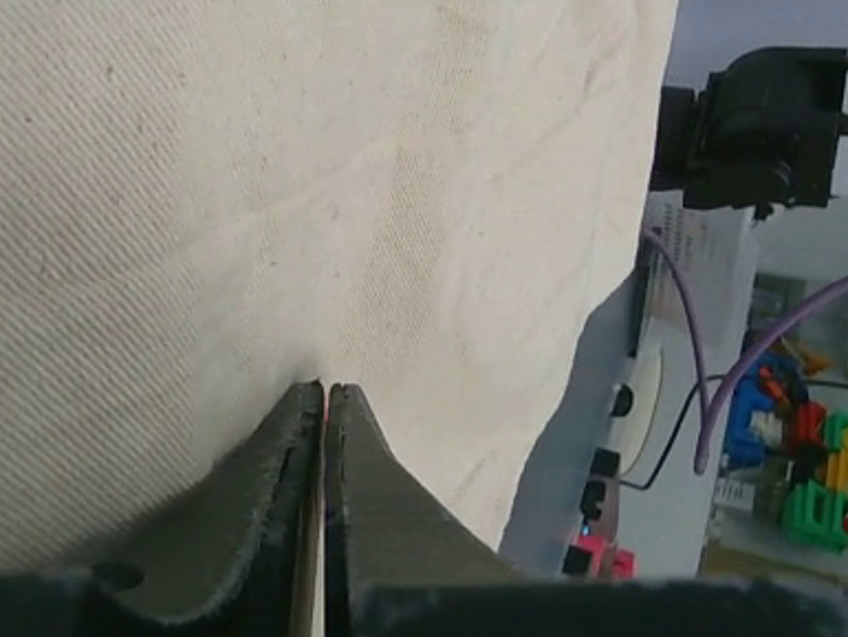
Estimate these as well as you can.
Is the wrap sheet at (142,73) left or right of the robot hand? Left!
